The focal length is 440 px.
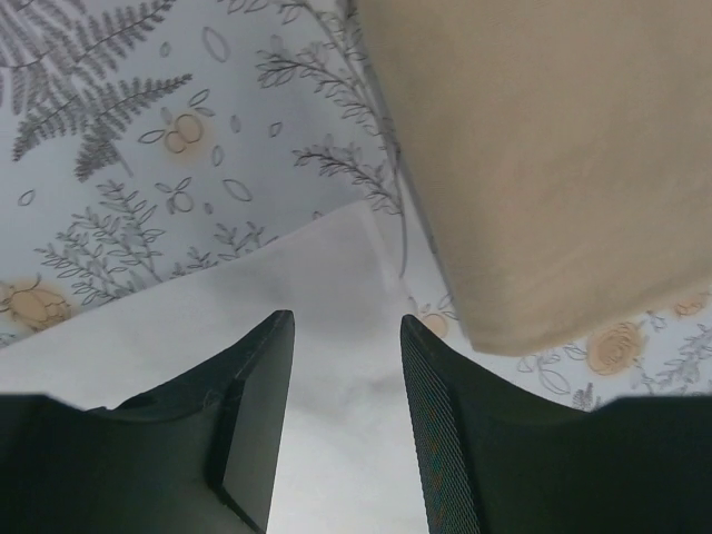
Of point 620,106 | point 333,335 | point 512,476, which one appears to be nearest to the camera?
point 512,476

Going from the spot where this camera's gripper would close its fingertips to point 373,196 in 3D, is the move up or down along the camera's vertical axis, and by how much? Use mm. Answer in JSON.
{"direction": "up", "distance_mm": 45}

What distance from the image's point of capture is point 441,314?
176 millimetres

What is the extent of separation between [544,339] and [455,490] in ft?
0.325

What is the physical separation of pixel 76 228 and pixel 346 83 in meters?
0.102

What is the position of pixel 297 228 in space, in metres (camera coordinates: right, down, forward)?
(-0.018, -0.015, 0.156)

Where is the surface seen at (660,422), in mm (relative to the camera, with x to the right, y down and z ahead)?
(23, 11, 32)

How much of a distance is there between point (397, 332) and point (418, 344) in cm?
6.5

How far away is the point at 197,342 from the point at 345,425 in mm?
72

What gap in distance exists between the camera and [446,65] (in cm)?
11.5

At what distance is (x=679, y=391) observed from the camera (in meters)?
0.209

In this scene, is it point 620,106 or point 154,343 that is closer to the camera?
point 620,106

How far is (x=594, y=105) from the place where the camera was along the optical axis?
0.413 feet

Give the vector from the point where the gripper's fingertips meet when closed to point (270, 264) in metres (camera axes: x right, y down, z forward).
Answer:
(-0.026, -0.020, 0.010)

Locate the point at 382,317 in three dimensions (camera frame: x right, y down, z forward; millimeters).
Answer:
(14, 18, 173)

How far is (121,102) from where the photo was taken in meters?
0.135

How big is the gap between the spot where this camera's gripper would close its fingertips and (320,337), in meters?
0.026

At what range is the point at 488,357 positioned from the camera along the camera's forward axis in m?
0.186

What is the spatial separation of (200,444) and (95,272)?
116 mm

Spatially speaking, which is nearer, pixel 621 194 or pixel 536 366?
pixel 621 194

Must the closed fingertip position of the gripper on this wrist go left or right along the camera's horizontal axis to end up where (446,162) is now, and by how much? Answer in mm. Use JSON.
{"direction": "right", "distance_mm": 31}

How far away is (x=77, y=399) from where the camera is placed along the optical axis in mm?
166

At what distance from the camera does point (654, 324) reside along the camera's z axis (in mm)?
193

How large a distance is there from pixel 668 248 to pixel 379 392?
0.386ft

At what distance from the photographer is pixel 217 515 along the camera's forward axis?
0.237 ft

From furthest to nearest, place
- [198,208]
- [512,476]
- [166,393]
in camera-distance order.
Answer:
[198,208] > [166,393] > [512,476]

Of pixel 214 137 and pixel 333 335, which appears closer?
pixel 214 137
